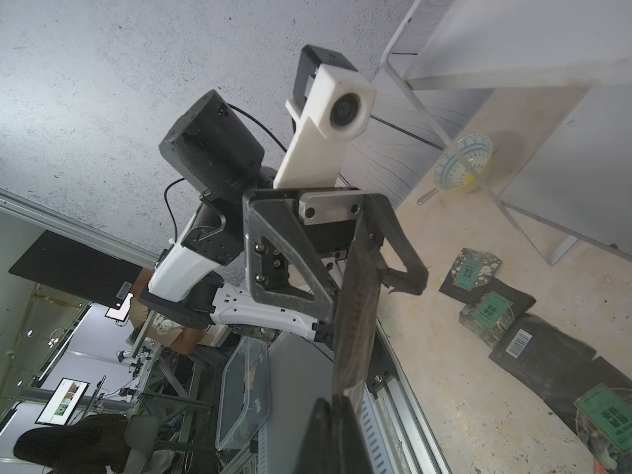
Quick one: how much further out is the spot at pixel <497, 147> than the spot at pixel <510, 263>, in centimetres?
Around 11.7 centimeters
what is distance between the spot at pixel <350, 33> and the spot at pixel <497, 147>
(in centimetres)
Around 36.8 centimeters
Which is further into the scene, the spot at pixel <432, 334> or the spot at pixel <114, 189>?
The spot at pixel <114, 189>
